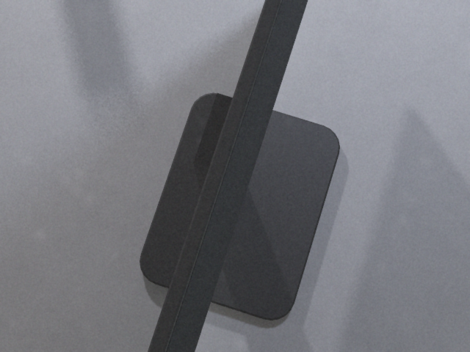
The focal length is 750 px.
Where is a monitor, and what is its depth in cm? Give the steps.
Location: (267, 204)
Endpoints: (173, 159), (323, 204)
Span in pixels = √((323 - 173)² + (204 - 159)²) = 157 px
True span ≈ 16.9 cm
Depth = focal length · true span / span in pixels = 750 · 16.9 / 157 = 80.7 cm
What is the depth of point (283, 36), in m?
0.535
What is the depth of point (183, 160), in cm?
81.8
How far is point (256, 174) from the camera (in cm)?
81.5
